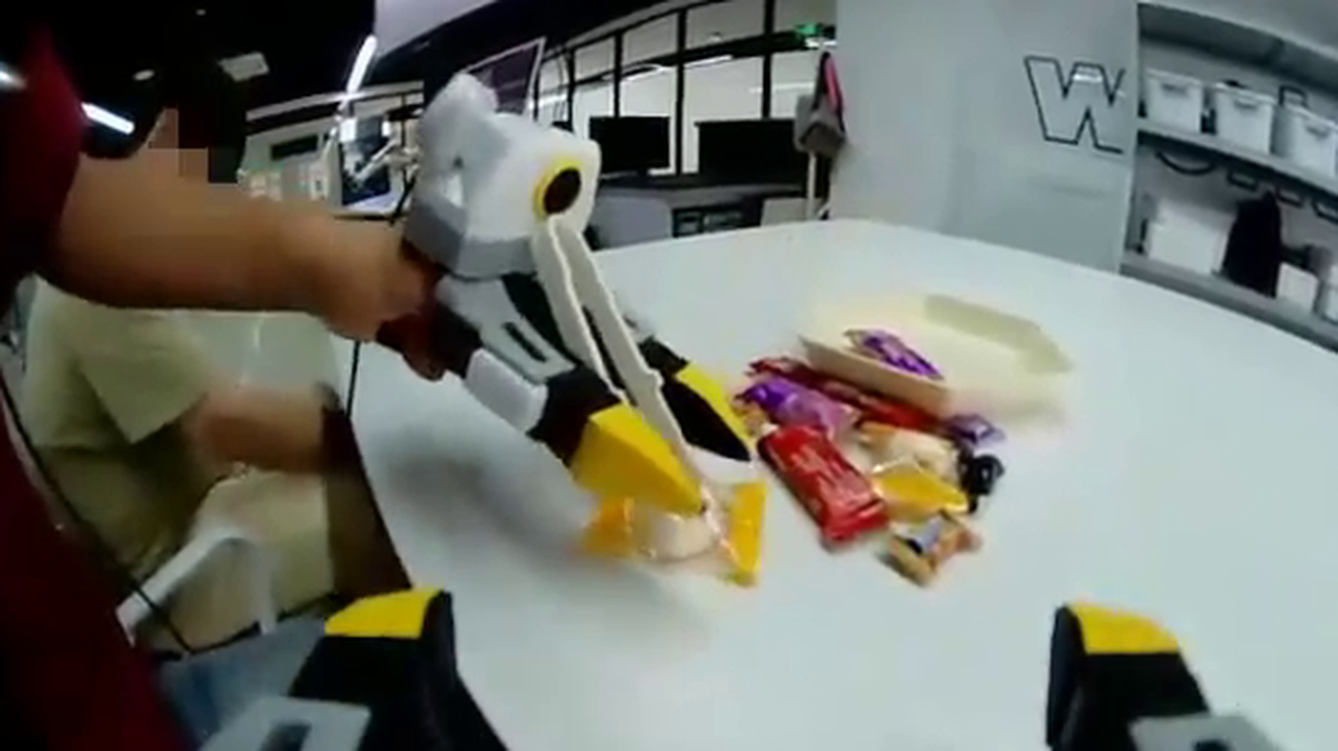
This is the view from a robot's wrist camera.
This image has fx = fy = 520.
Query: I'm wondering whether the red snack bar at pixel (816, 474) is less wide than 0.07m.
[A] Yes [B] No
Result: [A]
